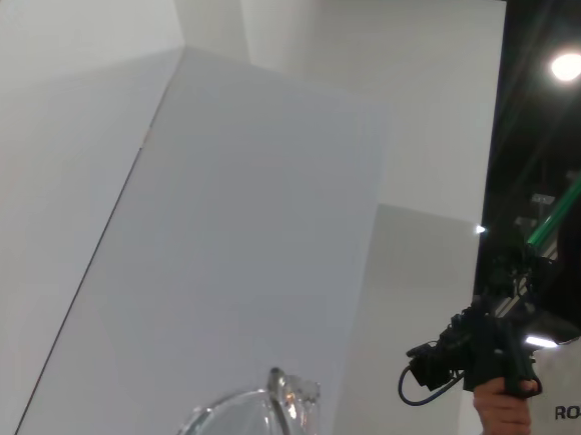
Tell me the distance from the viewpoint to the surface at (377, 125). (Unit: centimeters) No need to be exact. 109 centimeters.
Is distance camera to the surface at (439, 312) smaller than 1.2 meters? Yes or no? No.
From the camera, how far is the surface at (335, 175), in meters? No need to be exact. 1.03 meters.
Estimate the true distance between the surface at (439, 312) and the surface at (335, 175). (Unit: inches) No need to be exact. 43 inches.
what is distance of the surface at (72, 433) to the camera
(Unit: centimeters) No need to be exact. 79 centimeters.
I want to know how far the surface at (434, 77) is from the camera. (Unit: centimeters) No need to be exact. 246 centimeters.
